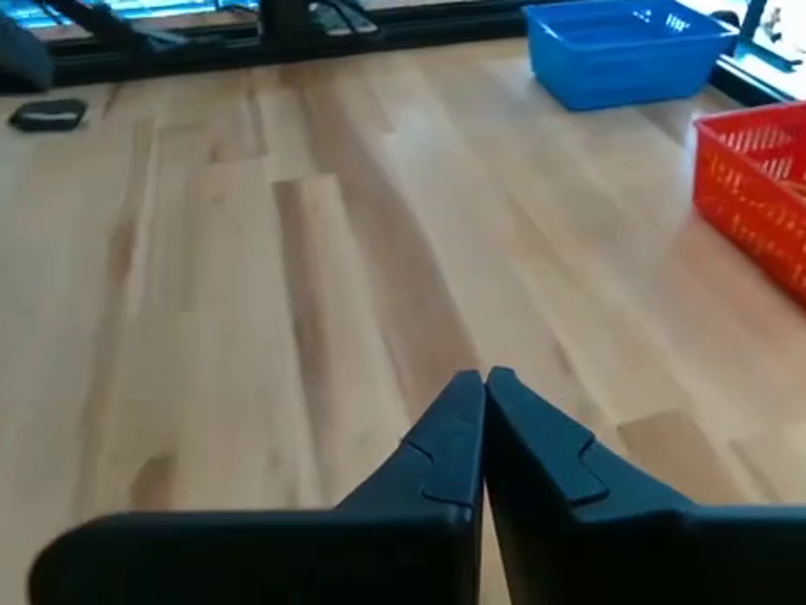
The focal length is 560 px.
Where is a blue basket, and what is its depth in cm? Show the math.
Pixel: (624, 50)
Endpoints: (531, 61), (732, 36)
Size in pixels = √((732 − 531)² + (61 − 36)²) = 203 px
Real size ≈ 16.5 cm
Depth = focal length × real size / size in pixels = 560 × 16.5 / 203 = 45.5 cm
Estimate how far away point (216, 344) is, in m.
0.284
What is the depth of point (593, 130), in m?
0.450
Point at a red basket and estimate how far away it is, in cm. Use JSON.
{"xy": [779, 151], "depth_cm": 37.4}
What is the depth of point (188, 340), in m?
0.286
